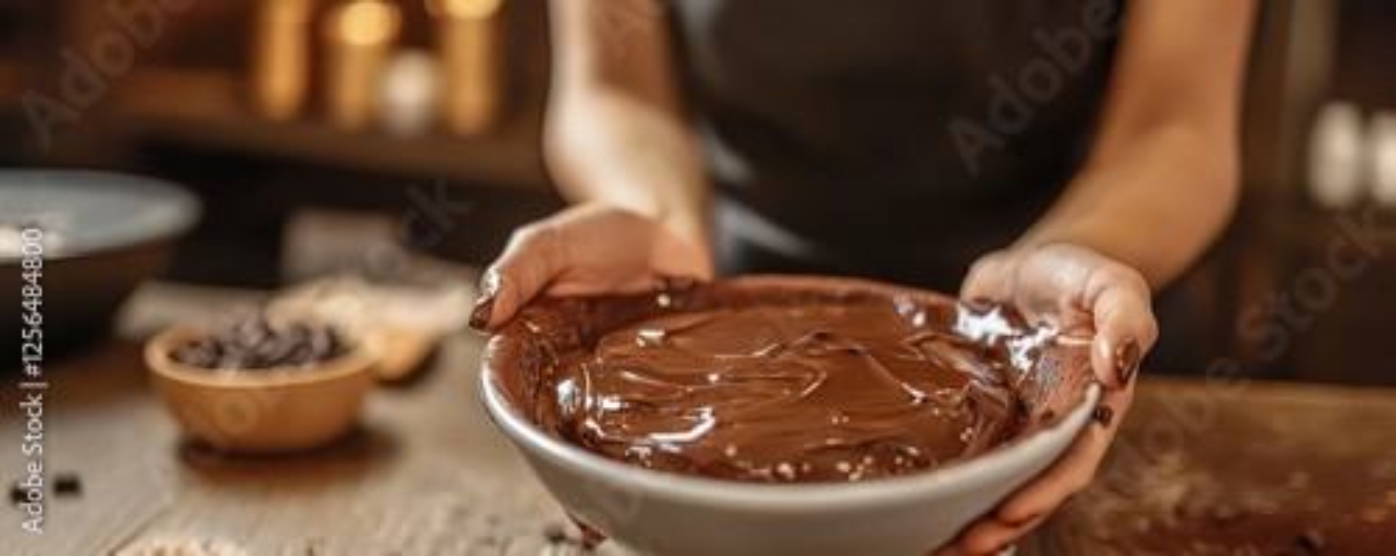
Input: What's larger, the bowl rim @ (794, 493) or the small wooden bowl @ (261, 398)?
Output: the bowl rim
Input: When you look at this photo, can you tell me which of the two, the bowl rim @ (794, 493) or the small wooden bowl @ (261, 398), is positioned farther away from the camera that took it?
Output: the small wooden bowl
